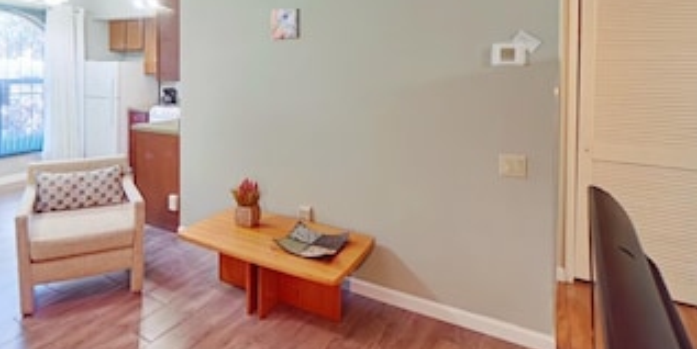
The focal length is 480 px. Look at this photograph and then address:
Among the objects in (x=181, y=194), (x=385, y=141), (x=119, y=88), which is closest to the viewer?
(x=385, y=141)

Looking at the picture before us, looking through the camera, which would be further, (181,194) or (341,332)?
(181,194)

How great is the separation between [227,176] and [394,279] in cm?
138

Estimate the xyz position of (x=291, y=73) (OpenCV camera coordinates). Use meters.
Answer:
(-0.42, -0.69, 3.12)

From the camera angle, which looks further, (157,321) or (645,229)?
(645,229)

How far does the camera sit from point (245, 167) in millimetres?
3425

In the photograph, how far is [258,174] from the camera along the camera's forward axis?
3380 mm

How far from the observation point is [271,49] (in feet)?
10.4

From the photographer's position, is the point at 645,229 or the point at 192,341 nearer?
the point at 192,341

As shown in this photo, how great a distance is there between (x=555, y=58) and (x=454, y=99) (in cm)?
51

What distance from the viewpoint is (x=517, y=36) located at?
101 inches

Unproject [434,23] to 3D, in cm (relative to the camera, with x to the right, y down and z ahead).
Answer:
(44, -86, 271)

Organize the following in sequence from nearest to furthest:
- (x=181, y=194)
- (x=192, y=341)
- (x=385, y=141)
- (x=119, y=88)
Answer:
(x=192, y=341) < (x=385, y=141) < (x=181, y=194) < (x=119, y=88)

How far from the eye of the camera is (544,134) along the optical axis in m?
2.62

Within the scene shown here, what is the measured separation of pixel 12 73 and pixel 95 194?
3405 millimetres

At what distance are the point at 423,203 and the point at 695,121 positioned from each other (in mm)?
1619

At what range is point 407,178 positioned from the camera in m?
2.94

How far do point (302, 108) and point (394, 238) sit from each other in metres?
1.00

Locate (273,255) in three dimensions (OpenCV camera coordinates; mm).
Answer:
(-454, 441, 2694)

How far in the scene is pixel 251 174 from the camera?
11.2ft

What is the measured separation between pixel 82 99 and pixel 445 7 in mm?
4932

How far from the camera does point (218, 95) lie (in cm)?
342

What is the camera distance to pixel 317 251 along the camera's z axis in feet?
8.92
